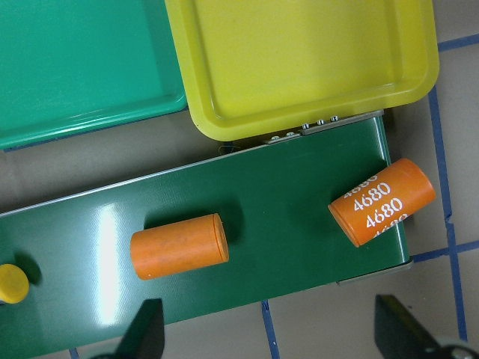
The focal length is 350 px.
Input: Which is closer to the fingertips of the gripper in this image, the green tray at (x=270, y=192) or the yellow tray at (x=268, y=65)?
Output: green tray
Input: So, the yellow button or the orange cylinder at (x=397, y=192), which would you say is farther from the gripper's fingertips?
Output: yellow button
